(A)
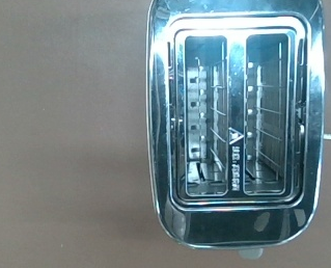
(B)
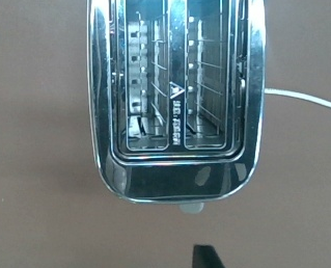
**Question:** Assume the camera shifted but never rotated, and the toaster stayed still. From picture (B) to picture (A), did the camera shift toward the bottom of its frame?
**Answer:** No.

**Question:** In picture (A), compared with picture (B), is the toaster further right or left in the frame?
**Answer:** Right.

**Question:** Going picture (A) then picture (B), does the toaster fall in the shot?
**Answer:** No.

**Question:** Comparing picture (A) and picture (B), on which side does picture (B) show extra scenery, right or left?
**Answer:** Right.

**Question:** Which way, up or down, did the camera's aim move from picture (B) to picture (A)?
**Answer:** Up.

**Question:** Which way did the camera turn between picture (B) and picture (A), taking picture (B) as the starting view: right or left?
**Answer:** Left.

